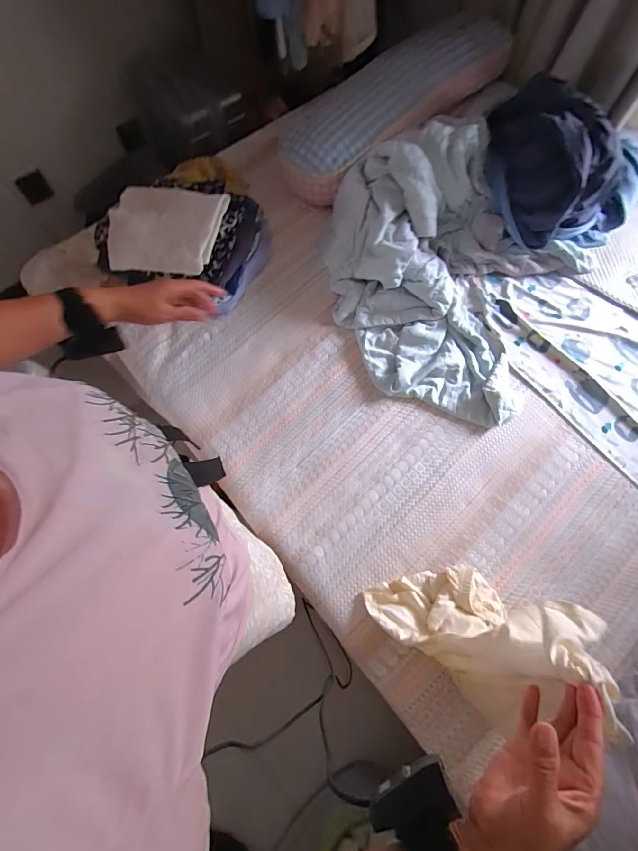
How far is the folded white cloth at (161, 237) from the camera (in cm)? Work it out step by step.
Opposite edges: (107, 232), (218, 232)
True span ~ 26.0 cm
Span in the image = 218 - 107 = 111 px
Focal length ~ 370 px
Depth = focal length * true span / span in the image = 370 * 26.0 / 111 = 86.7 cm
